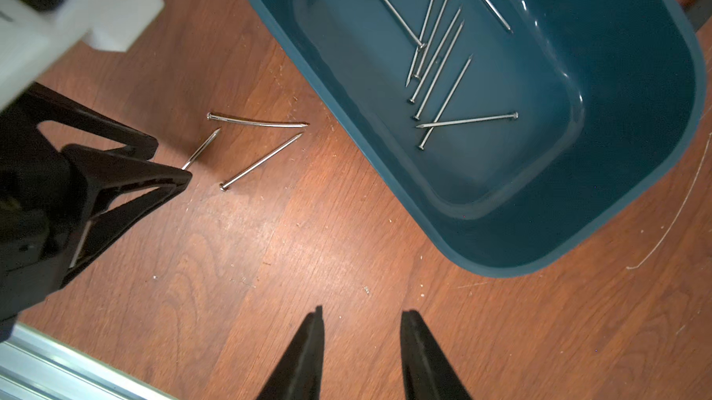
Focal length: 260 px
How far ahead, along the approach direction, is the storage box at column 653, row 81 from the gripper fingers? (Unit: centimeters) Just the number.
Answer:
9.3
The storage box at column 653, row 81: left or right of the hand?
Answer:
right
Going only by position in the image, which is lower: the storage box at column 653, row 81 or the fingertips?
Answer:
the fingertips
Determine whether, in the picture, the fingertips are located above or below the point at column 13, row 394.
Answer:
above
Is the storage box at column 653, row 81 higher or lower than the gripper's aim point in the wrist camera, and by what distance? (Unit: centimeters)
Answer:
up: 6.8
